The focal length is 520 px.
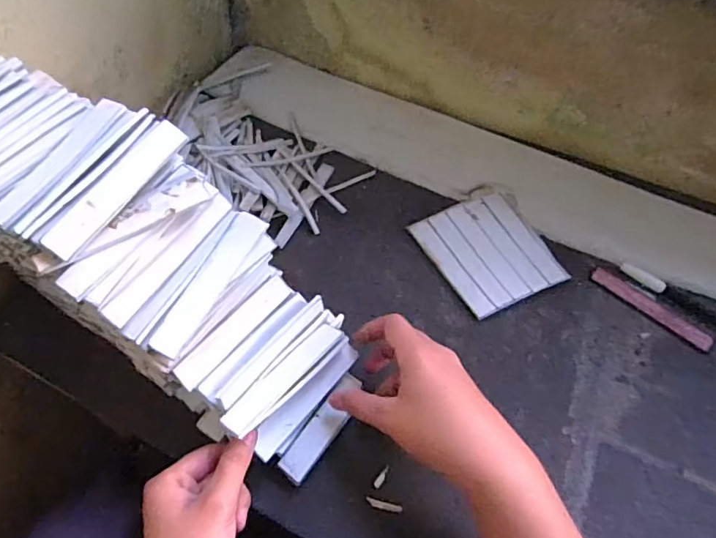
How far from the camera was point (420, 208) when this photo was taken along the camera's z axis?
1.696 feet

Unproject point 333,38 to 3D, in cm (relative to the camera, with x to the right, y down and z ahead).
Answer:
(-2.9, -26.2, 57.2)

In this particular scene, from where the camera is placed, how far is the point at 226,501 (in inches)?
12.71

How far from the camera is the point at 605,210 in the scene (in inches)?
21.93

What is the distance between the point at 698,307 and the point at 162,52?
1.852ft

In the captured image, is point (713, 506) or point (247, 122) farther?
point (247, 122)

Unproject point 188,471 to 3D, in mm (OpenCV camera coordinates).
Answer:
(-114, 134, 342)

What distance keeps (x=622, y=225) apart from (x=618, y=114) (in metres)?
0.111

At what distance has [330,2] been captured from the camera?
21.24 inches

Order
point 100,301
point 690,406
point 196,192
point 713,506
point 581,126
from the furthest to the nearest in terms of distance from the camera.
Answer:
point 581,126 > point 690,406 > point 713,506 > point 196,192 > point 100,301

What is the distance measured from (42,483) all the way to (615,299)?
61.0 centimetres

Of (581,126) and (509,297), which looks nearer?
(509,297)

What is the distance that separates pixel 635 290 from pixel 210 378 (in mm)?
379

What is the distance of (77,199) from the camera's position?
284mm

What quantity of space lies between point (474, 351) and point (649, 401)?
13.9cm

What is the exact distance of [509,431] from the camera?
13.30 inches

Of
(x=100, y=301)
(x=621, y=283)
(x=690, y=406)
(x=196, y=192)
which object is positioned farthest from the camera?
(x=621, y=283)

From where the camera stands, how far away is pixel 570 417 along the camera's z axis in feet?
1.413

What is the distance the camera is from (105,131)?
12.24 inches

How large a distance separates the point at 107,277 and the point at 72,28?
0.804ft

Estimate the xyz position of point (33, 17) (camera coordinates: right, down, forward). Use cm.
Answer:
(-24.4, -18.9, 35.4)

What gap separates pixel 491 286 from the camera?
18.82 inches

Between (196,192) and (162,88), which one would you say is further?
(162,88)
